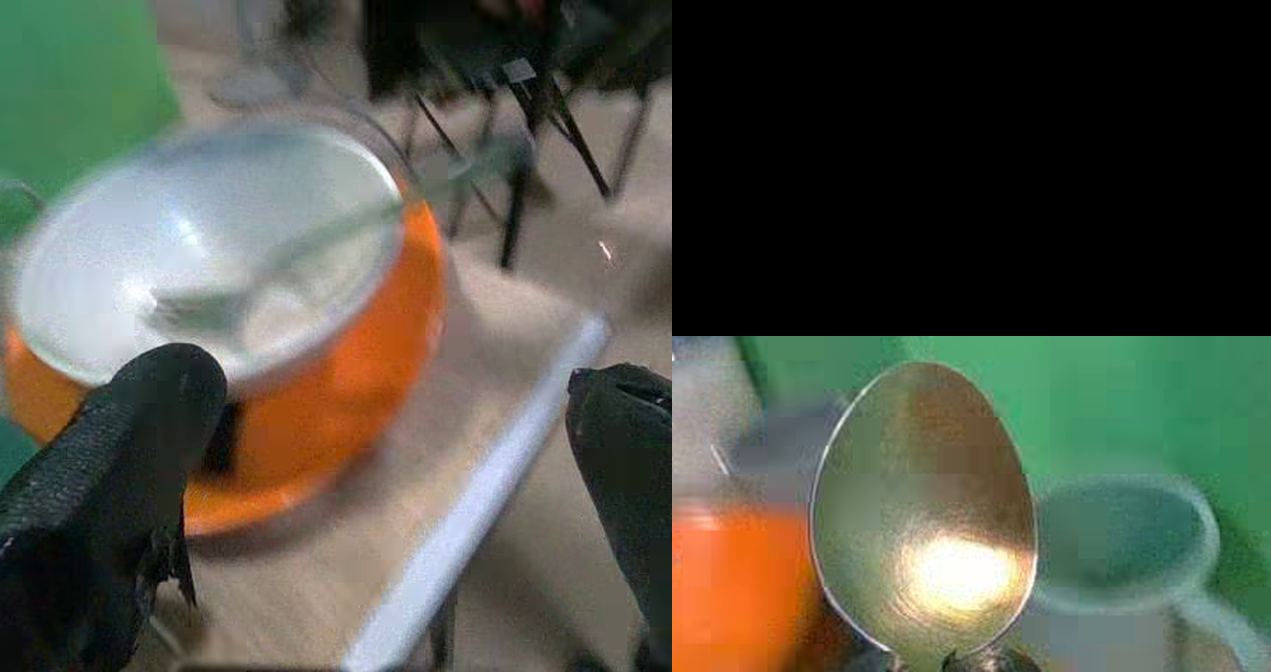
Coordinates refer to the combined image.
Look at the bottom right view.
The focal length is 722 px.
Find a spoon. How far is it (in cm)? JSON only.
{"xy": [925, 536], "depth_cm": 12.4}
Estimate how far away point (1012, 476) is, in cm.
12.8
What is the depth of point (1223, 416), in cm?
26.8
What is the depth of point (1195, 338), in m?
0.260
